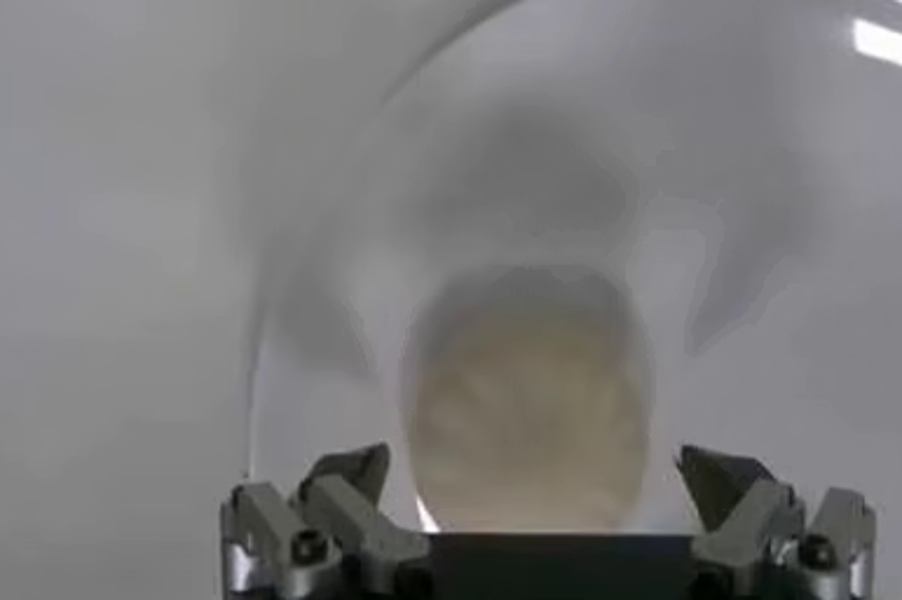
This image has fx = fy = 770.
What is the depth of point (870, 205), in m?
0.27
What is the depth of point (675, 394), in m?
0.27
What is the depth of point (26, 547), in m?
0.26
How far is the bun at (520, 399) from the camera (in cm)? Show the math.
Actual span ≈ 8.1 cm
Opposite edges: (408, 399), (645, 399)
Apparent span = 645 − 408 = 237 px
Distance from the camera = focal length × actual span / apparent span = 770 × 8.1 / 237 = 26.3 cm
